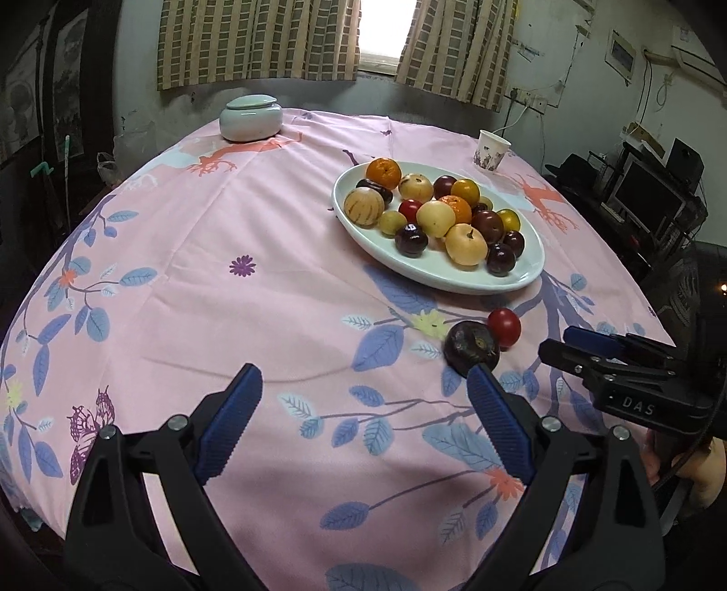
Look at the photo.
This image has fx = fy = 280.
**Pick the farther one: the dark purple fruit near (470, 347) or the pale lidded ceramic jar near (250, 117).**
the pale lidded ceramic jar

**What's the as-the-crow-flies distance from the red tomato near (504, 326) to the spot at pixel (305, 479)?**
approx. 17.9 centimeters

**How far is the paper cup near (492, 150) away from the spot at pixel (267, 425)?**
approx. 59.0 centimeters

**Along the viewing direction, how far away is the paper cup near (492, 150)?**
approx. 48.0 centimeters

